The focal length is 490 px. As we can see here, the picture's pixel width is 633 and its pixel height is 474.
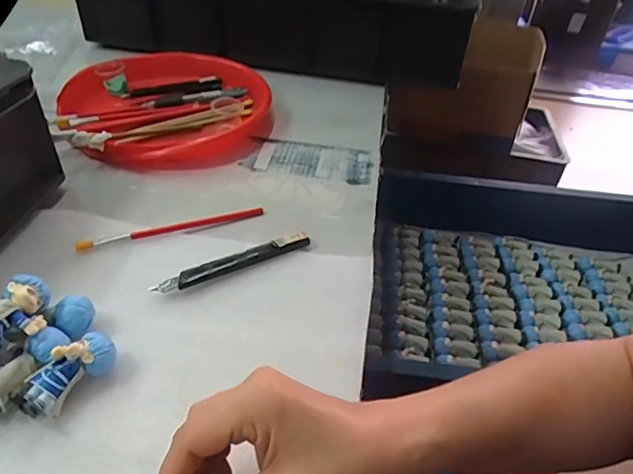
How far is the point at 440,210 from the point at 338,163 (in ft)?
1.15

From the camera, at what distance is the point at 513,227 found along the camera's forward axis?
2.882ft

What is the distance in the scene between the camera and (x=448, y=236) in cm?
87.4

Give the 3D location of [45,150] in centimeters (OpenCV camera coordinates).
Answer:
(-25.9, -8.3, 47.3)

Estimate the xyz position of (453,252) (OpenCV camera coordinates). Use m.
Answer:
(0.233, 0.027, 0.836)

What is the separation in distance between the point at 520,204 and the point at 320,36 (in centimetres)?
45.7

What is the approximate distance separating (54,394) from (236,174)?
29.9cm

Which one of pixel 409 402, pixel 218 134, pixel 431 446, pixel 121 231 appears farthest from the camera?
pixel 218 134

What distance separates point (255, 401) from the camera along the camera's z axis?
8.80 inches

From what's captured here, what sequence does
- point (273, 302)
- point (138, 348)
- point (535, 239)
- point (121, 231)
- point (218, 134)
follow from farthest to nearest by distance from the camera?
point (535, 239) → point (218, 134) → point (121, 231) → point (273, 302) → point (138, 348)

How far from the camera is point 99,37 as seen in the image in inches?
30.25

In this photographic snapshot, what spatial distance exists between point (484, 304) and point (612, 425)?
446 mm

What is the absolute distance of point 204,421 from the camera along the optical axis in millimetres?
222

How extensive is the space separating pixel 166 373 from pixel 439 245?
606 millimetres

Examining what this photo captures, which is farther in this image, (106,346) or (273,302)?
(273,302)

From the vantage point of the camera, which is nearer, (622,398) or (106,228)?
(622,398)

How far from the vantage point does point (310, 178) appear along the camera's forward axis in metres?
0.54

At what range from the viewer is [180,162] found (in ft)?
1.83

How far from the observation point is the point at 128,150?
21.50 inches

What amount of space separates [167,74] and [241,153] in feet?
0.80

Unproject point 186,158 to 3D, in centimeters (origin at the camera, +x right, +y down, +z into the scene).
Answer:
(-14.8, -8.9, 56.3)

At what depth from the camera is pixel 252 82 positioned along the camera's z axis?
67.5cm
